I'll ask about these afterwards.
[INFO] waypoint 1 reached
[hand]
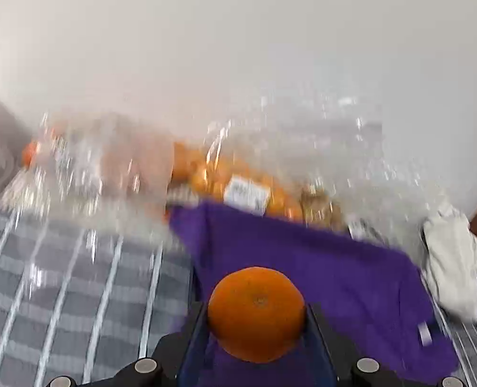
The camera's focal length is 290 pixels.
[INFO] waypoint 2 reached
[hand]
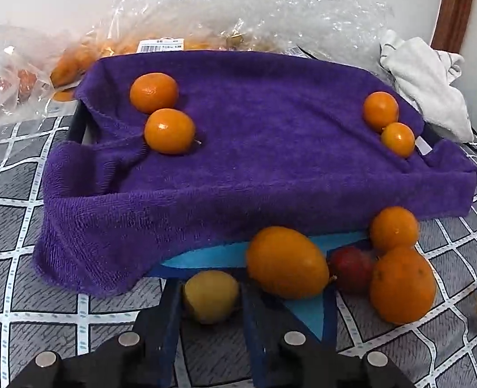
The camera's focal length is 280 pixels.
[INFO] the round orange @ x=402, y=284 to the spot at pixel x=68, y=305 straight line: 0.160 m.
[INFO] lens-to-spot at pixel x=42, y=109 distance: 0.208 m.
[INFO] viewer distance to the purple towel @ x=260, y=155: 0.196 m.
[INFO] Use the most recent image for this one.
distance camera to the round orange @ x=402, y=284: 0.112 m.
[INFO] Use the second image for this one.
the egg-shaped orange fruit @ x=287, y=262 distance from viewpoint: 0.114 m.
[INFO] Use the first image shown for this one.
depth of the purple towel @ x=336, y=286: 0.343 m.
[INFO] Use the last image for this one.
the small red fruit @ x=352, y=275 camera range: 0.127 m.
